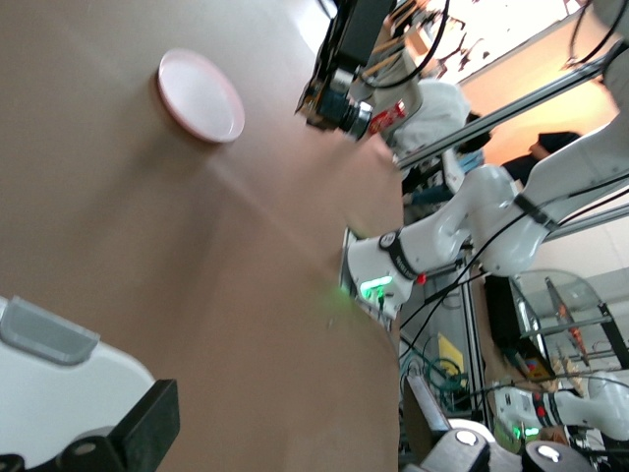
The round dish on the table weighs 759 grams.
Which is the more distant of the pink plate near x=201, y=96 and the spot at x=359, y=59?
The pink plate near x=201, y=96 is farther.

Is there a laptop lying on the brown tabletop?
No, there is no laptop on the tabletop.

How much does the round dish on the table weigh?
The round dish weighs 759 grams.

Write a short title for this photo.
Robot arms beside a brown worktable

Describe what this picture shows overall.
A mostly bare brown tabletop fills the left side, with one small round dish on it and part of a gripper at the lower left. On the right are white robot arms with glowing green lights, along with metal rails, cables and cluttered equipment. The view is tilted, so the room appears sideways.

